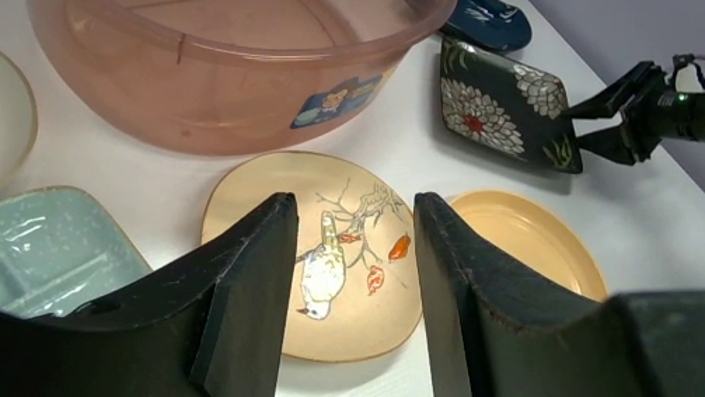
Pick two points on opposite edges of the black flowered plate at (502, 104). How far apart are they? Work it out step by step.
Real size ≈ 18.9 cm
Edges: (441, 83), (574, 131)
Apparent size = √((574 - 441)² + (131 - 83)²) = 141 px
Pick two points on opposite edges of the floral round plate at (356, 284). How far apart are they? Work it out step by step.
Real size ≈ 20.2 cm
Edges: (256, 158), (394, 346)
Apparent size = √((394 - 256)² + (346 - 158)²) = 233 px
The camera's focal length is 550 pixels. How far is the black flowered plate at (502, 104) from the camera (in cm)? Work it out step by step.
Distance = focal length × real size / apparent size = 550 × 18.9 / 141 = 73.7 cm
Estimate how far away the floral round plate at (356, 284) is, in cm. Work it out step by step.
Distance = focal length × real size / apparent size = 550 × 20.2 / 233 = 47.7 cm
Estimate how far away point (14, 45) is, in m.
0.497
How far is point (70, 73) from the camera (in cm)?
46.2
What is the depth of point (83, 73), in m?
0.449
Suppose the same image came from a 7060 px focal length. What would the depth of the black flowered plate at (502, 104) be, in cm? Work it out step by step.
Distance = focal length × real size / apparent size = 7060 × 18.9 / 141 = 946.3 cm
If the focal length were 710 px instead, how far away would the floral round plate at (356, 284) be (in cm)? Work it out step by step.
Distance = focal length × real size / apparent size = 710 × 20.2 / 233 = 61.6 cm
